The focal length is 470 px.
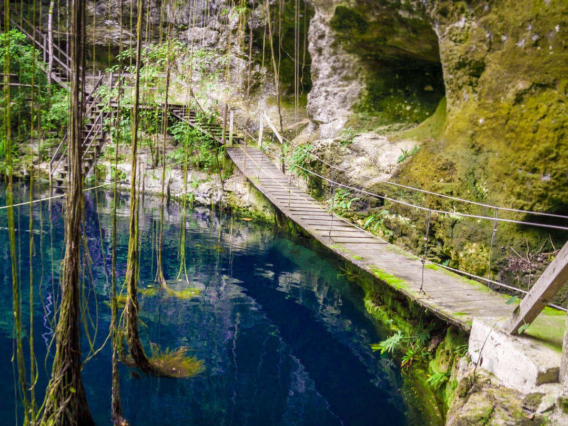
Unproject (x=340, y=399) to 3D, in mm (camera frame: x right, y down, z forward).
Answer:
(518, 1721, 4334)

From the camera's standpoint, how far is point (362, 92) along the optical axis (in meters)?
9.47

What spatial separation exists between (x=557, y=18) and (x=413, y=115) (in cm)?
446

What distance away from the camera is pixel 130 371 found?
3.97 metres

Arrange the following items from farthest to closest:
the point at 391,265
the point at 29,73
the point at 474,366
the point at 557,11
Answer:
the point at 29,73 > the point at 391,265 > the point at 557,11 > the point at 474,366

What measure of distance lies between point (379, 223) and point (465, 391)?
162 inches

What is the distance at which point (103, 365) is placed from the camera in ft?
14.8

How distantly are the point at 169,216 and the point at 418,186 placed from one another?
22.9 ft

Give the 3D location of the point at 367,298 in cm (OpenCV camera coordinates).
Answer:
(117, 119, 652)

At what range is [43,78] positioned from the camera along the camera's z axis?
45.6 ft

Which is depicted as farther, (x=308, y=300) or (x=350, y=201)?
(x=350, y=201)

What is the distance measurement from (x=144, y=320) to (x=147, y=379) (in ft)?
4.90

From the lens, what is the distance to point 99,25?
1650 centimetres

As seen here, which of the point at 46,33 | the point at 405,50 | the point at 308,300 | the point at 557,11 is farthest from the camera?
the point at 46,33

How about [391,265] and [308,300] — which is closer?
[391,265]

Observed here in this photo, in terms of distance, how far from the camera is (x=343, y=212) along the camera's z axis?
27.6 ft

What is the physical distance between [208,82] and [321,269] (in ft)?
19.3

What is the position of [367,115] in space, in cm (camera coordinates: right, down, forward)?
(166, -192, 928)

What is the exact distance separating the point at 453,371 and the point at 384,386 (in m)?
0.80

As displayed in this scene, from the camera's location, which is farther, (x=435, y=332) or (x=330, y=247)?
(x=330, y=247)

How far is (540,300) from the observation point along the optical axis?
9.57 feet

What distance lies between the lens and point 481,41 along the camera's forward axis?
540cm

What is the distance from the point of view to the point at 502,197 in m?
4.87
